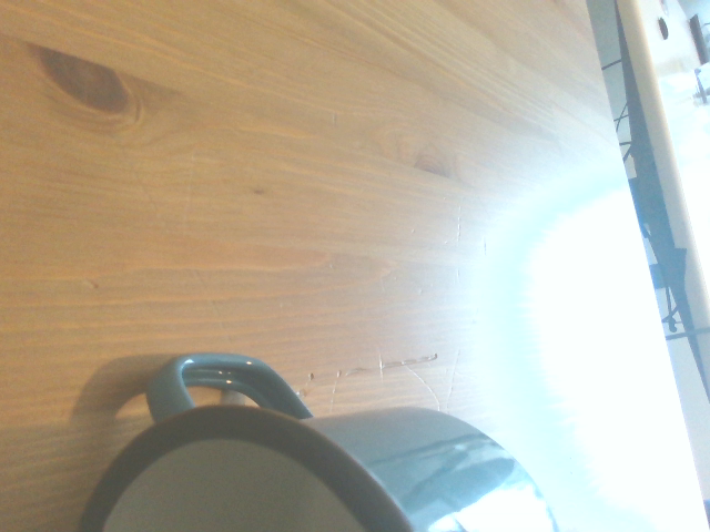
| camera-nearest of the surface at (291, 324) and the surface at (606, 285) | the surface at (291, 324) |
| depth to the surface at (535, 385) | 36.6cm |
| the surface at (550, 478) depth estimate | 35.3cm |
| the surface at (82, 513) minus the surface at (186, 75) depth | -5.9cm |
